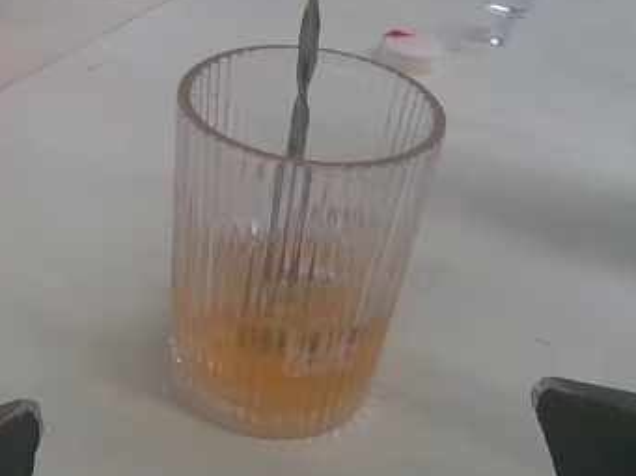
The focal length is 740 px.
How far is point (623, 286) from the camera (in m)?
0.278
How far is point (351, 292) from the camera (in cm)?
18.3
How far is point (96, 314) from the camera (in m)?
0.253
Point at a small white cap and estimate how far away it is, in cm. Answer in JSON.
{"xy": [407, 49], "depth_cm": 42.4}
